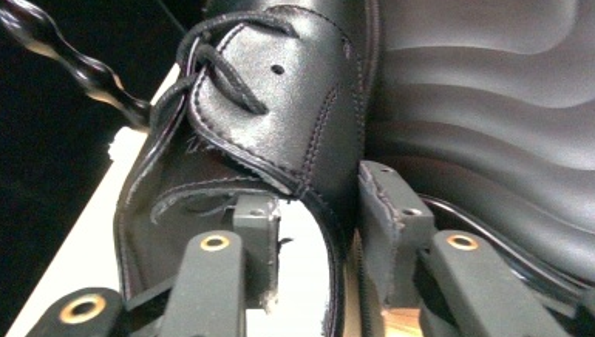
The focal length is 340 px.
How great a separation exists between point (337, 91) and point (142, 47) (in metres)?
1.179

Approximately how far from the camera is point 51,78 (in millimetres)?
862

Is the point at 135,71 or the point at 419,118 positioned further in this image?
the point at 135,71

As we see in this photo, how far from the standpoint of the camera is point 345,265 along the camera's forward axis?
0.089 meters

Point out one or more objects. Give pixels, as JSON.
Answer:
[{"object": "black leather lace-up shoe", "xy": [274, 116]}]

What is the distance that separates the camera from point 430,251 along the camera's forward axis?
0.071m

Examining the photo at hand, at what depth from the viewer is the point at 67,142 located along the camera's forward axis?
3.001 ft

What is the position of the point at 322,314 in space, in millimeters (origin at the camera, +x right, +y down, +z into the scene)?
(6, 38, 86)

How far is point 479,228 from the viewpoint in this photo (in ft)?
0.489

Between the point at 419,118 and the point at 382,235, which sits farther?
the point at 419,118

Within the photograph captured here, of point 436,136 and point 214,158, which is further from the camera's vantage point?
point 436,136

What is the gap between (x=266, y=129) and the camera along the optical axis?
8.8cm

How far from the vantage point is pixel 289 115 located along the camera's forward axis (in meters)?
0.092

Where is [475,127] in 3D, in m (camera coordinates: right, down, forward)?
(0.086, -0.020, 0.164)

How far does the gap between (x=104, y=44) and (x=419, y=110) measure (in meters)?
1.087

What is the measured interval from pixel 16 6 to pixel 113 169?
34.7cm

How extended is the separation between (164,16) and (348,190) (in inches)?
50.35

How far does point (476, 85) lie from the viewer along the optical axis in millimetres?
165
